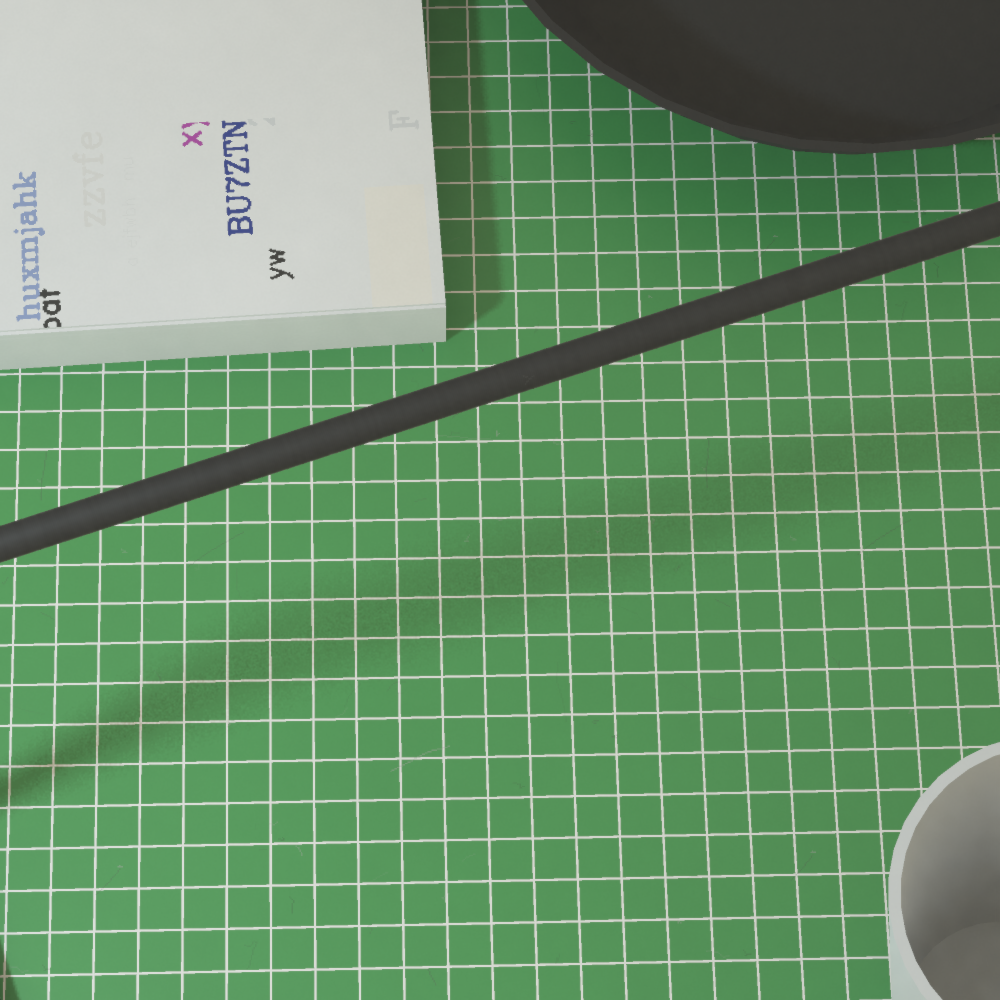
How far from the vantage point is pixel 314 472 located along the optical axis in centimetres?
109.3

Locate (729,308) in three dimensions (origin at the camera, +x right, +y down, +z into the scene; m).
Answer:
(0.055, -0.046, 0.918)

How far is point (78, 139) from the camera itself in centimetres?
110.8

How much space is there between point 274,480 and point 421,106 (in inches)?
4.66

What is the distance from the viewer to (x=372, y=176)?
1104mm

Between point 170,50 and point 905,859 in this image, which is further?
point 170,50

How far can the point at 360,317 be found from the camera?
109.1 cm

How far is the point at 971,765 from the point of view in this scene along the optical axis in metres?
0.94

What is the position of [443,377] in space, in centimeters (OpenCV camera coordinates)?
(-1.6, -3.5, 110.5)

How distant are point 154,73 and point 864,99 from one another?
0.21m

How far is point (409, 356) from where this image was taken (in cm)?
110.8

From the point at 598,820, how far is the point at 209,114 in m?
0.24

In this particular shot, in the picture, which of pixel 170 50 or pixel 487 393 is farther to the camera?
pixel 170 50

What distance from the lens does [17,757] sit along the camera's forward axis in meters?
1.06

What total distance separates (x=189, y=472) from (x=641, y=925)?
21.8 centimetres

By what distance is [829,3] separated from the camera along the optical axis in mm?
1152

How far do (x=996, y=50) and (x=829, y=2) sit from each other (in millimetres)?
52

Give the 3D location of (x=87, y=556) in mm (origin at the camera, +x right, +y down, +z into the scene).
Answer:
(-116, 16, 1081)

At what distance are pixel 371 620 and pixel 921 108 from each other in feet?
0.75

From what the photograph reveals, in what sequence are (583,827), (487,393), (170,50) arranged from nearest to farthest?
(487,393) < (583,827) < (170,50)

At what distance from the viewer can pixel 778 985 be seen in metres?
1.03

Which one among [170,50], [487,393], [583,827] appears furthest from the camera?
[170,50]

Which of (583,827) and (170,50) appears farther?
(170,50)
